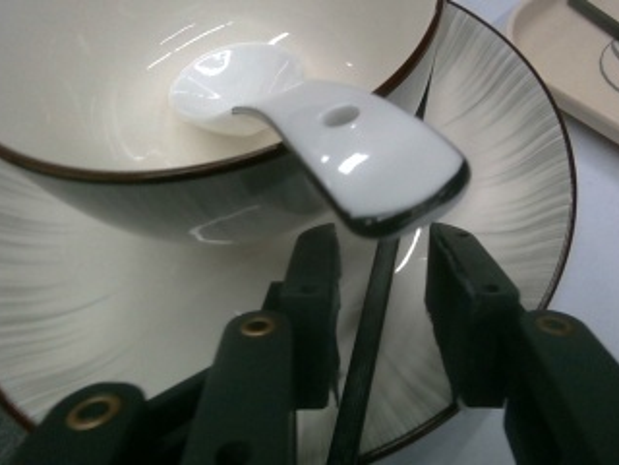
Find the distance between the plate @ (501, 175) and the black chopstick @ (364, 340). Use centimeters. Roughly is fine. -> About 7 cm.
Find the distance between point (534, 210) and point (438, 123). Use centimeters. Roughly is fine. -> About 5 cm.
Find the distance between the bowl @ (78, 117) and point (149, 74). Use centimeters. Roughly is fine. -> About 3 cm.
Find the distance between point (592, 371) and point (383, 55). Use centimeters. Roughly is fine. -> About 10 cm.
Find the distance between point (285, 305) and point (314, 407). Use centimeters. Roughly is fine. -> About 2 cm.
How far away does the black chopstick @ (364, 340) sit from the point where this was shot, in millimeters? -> The black chopstick @ (364, 340) sits about 121 mm away.
